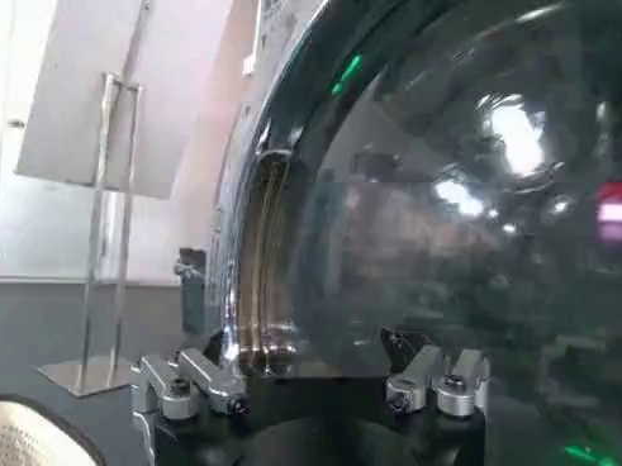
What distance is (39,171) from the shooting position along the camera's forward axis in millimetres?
1338

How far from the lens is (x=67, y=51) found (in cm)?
128.1

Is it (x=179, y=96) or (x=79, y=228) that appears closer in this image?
(x=179, y=96)

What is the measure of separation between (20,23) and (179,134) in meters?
2.140

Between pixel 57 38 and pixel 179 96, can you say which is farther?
pixel 179 96

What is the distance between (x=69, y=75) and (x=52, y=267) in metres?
2.252

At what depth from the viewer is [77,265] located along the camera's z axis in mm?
3159

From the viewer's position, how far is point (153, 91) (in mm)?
1599

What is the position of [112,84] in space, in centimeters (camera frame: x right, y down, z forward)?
(-70.9, -52.9, 142.7)

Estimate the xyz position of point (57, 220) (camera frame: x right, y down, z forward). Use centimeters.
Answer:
(-196.8, -9.3, 306.6)

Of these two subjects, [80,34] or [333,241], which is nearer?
[333,241]

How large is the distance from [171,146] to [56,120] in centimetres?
52.4

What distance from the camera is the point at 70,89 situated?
132.8cm

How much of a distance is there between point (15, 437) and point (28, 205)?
280.1 cm

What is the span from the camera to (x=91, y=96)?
4.575 ft

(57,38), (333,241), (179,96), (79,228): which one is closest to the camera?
(333,241)

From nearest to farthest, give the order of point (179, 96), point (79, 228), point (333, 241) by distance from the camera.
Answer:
point (333, 241)
point (179, 96)
point (79, 228)

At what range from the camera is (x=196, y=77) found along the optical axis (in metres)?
1.744

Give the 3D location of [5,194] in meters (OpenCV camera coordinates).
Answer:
(-2.227, -0.282, 2.848)

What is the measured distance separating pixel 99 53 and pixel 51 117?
27.2 centimetres

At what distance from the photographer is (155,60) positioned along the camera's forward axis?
60.78 inches

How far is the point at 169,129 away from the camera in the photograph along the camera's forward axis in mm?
1738

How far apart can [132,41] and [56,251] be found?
2.257 metres
